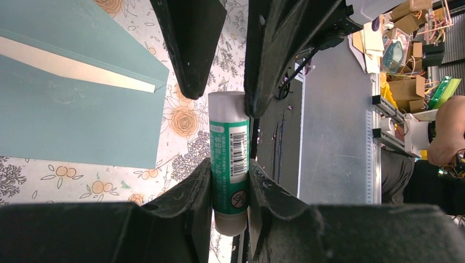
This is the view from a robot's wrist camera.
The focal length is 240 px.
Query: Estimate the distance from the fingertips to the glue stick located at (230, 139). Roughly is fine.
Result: 4 cm
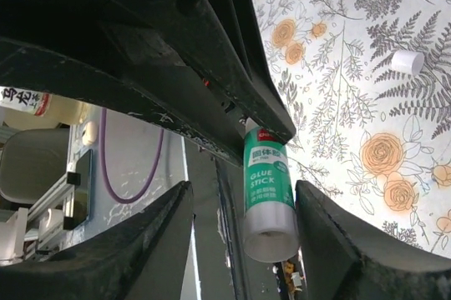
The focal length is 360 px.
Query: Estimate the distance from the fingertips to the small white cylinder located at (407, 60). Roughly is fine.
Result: 23 cm
